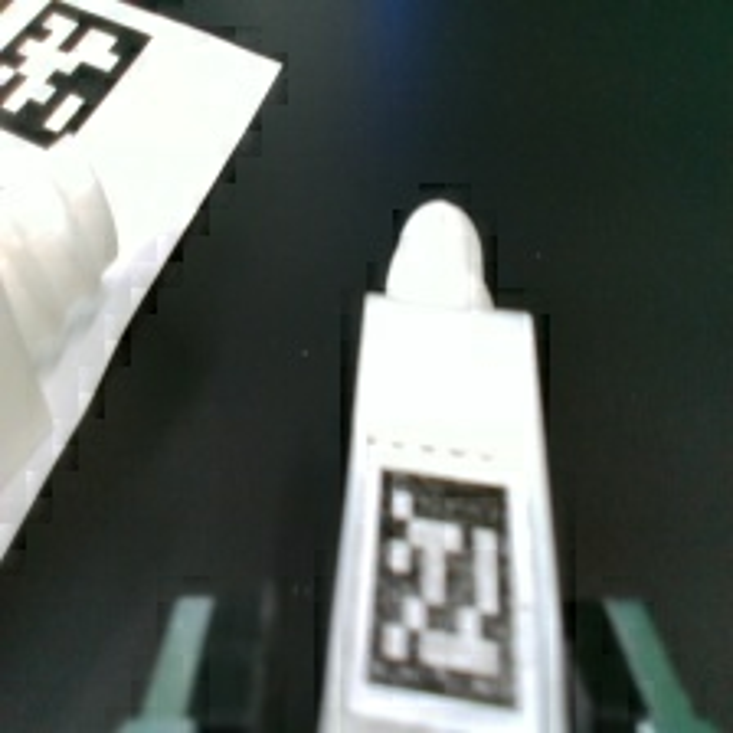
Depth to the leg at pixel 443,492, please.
About 0.070 m.

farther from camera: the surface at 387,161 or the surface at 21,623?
My answer is the surface at 387,161.

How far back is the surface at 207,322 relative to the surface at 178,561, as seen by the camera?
0.027 m farther.

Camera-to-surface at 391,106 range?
Looks like 0.177 m.

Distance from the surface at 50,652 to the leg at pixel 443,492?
Roughly 0.079 m.

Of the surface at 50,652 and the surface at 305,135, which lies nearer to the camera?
Closer: the surface at 50,652

